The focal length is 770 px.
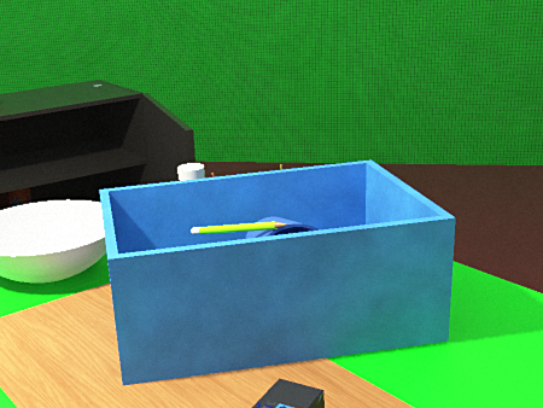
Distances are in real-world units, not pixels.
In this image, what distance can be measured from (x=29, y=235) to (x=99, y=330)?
26.4 cm

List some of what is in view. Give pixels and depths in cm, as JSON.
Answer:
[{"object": "pen", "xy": [238, 227], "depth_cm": 73.9}]

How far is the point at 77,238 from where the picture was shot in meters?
0.96

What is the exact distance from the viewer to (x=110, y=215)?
719 millimetres

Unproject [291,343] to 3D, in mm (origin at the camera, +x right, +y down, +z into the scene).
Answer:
(17, 124, 681)

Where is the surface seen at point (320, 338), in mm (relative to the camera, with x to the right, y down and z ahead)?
(43, 120, 687)

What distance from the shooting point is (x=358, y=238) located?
26.18 inches

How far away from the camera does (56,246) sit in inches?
37.77

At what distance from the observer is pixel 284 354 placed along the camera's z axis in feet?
2.24

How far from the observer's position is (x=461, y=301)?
800 millimetres

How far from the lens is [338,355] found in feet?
2.29

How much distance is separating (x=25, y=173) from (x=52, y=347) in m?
1.11

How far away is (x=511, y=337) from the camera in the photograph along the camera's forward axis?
727 mm
